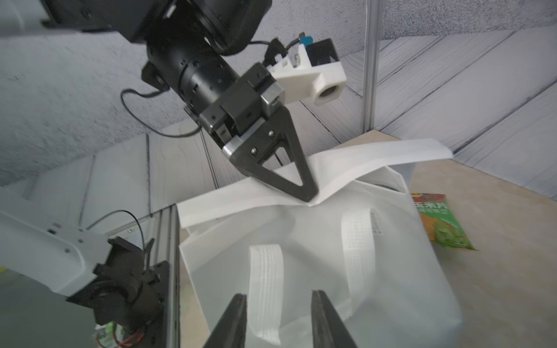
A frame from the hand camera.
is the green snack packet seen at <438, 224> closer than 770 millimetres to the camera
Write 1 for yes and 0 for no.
1

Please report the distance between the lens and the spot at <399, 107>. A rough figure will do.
61 centimetres

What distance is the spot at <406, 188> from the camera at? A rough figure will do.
16 centimetres

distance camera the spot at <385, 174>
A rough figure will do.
17 centimetres

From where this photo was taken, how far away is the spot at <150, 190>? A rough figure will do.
57 centimetres

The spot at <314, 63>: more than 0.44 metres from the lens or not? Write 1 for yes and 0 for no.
0

